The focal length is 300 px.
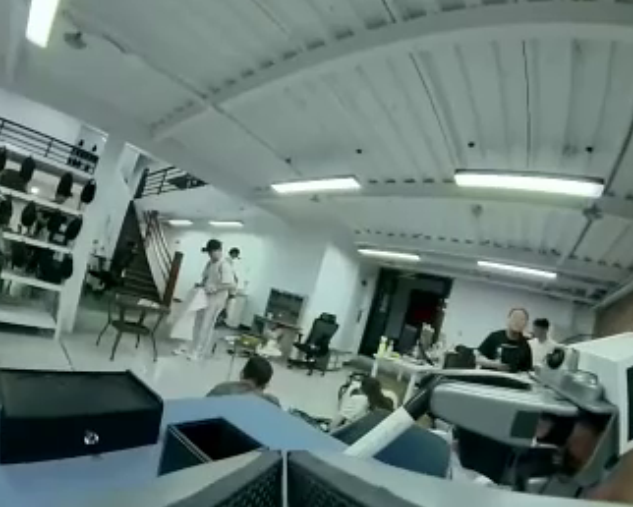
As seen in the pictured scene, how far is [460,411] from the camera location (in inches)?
6.48

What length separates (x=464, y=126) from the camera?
2.442 m

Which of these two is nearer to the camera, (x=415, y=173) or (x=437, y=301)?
(x=415, y=173)

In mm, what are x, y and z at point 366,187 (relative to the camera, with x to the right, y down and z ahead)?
(665, -877, 3985)

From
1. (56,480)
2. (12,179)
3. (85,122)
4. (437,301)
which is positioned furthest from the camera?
(437,301)

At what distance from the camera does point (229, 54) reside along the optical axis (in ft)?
7.281

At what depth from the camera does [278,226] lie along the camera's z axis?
5.449 metres

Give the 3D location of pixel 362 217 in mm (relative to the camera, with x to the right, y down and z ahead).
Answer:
(788, -627, 5144)

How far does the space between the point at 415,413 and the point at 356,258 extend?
5.255m

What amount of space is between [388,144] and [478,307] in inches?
141.10

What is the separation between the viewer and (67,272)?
98.43 inches

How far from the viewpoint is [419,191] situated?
3569 millimetres

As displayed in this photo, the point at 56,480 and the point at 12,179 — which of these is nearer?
the point at 56,480

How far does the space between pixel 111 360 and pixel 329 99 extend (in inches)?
129.03

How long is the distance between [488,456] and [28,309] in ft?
13.527

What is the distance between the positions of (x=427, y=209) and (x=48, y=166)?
15.155 ft

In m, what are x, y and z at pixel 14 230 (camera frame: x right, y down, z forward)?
(-2.950, -0.369, 2.117)

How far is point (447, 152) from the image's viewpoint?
288.6 cm

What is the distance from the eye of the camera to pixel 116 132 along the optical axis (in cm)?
327.8

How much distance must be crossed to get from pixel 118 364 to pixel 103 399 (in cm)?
279.0

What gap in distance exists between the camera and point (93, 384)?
36.1 centimetres

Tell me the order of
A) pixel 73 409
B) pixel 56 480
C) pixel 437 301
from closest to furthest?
pixel 56 480, pixel 73 409, pixel 437 301

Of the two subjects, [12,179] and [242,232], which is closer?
[12,179]
